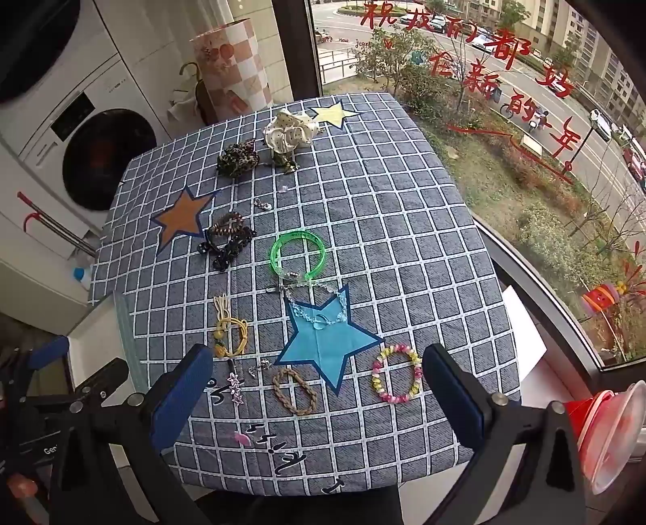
Depth of pixel 483,157 from the viewer? (Unit: mm) No need to be exact. Format: JSON
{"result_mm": 1338}
How far back from the lens is pixel 340,208? (Unit: mm) No need to be exact. Format: JSON
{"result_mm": 374}
Quick sanity check: pixel 151,164 more than 200 mm out from the camera? Format: JSON
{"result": true}
Now find how far pixel 408,353 is from pixel 340,208. (Unit: mm) No need to be exact. Format: JSON
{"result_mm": 233}
